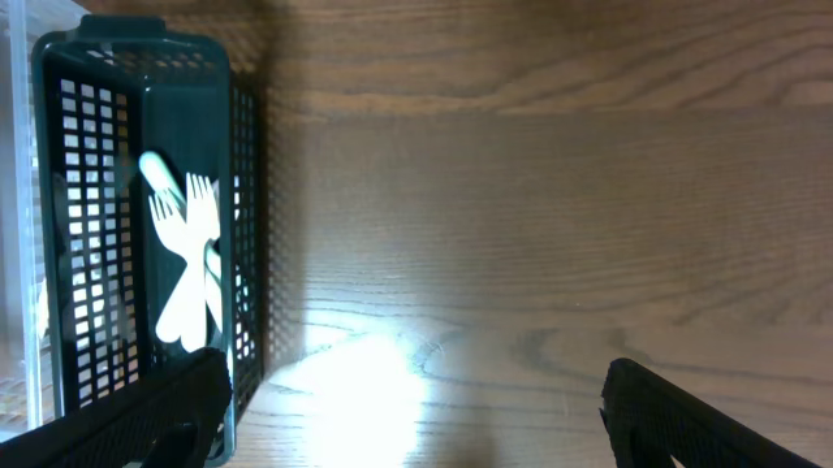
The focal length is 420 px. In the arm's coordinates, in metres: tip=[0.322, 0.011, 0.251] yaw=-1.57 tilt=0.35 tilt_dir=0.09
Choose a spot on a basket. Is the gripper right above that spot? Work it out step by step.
Basket: at (139, 91)
Spot straight below the gripper: (424, 248)
Gap right in the picture ≈ -0.235 m
Gap up in the picture ≈ 0.127 m
Picture right, in the arm's axes = (cos(yaw), sin(yaw)) = (cos(-1.57), sin(-1.57)) = (0.001, -1.000)
Picture up, in the arm's axes = (-sin(yaw), cos(yaw)) = (1.000, 0.001)
Move = gap right · picture right + gap up · picture up = -0.235 · (0.001, -1.000) + 0.127 · (1.000, 0.001) = (0.127, 0.235) m
New position = tip + move = (0.322, 0.011) + (0.127, 0.235) = (0.449, 0.246) m
Distance to move = √(0.127² + 0.235²) = 0.267 m
Lined up (within 0.02 m)? 0.267 ≥ 0.02, so no
